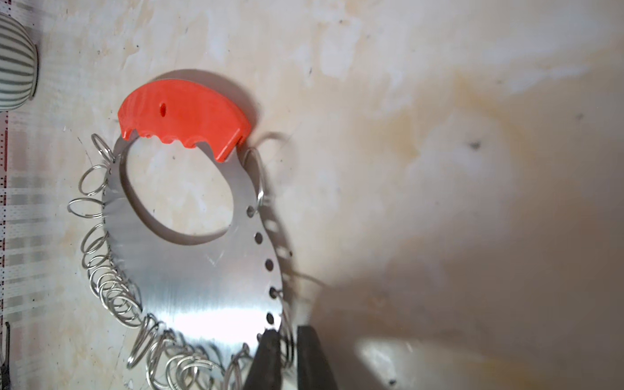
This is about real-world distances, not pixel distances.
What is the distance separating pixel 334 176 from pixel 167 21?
5.14 inches

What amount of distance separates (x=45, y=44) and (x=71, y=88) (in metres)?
0.118

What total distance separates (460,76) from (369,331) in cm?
6.8

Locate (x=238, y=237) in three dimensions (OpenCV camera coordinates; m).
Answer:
(-0.029, 0.015, 0.117)

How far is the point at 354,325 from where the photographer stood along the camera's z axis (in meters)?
0.093

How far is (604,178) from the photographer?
6.2cm

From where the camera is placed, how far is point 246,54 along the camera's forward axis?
11.7 cm

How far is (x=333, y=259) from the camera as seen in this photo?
97mm

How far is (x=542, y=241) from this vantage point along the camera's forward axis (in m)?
0.067

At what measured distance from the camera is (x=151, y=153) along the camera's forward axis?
164 millimetres

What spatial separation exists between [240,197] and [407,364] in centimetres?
7.5

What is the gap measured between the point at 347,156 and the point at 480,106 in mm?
36

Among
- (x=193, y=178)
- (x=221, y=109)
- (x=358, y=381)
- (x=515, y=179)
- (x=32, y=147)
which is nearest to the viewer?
(x=515, y=179)

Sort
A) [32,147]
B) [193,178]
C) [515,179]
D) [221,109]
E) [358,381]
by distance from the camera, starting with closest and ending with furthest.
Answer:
[515,179] < [358,381] < [221,109] < [193,178] < [32,147]

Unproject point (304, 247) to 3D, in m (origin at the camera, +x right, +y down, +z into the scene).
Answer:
(-0.003, 0.017, 0.103)

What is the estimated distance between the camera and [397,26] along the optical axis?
0.271 feet

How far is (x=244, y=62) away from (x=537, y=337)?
4.69 inches

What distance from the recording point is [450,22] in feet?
0.246

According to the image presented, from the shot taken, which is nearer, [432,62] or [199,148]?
[432,62]

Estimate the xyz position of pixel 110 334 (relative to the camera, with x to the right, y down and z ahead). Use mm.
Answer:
(-143, 93, 204)

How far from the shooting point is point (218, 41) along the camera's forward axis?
0.416 feet

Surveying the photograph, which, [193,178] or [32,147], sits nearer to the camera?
[193,178]

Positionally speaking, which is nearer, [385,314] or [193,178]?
[385,314]
